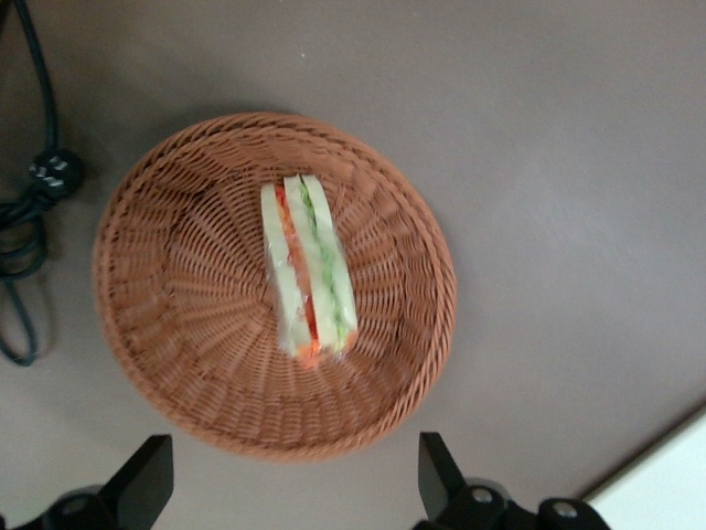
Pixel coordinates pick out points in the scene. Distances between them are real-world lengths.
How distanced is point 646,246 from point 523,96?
0.537ft

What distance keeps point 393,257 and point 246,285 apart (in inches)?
5.06

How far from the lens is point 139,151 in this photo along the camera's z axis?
0.360 m

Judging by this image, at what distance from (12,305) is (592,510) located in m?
0.478

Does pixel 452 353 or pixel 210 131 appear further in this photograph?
pixel 452 353

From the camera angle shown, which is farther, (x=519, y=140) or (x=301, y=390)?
(x=301, y=390)

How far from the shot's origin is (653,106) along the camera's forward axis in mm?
329

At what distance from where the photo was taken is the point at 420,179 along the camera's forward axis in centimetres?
35.4

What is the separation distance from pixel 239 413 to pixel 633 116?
0.406 metres

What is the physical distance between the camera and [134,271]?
0.348 metres

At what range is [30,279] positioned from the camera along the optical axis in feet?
1.286

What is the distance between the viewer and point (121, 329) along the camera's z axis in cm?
34.7

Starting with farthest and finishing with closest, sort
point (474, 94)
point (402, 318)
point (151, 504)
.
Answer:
1. point (402, 318)
2. point (474, 94)
3. point (151, 504)

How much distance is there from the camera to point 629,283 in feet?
1.196

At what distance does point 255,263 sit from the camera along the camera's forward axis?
0.366 m

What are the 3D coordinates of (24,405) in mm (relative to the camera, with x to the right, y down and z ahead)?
(-334, 136, 429)

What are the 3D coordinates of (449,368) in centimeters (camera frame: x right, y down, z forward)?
(8.6, 9.0, 39.4)

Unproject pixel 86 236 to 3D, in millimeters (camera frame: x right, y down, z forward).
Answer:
(-241, -30, 380)

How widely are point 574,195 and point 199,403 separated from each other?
14.28 inches

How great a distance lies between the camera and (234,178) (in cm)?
34.1

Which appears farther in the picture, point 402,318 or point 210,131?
point 402,318

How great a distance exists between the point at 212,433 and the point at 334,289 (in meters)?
0.168

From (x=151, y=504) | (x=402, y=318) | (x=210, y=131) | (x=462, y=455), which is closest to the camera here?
(x=151, y=504)
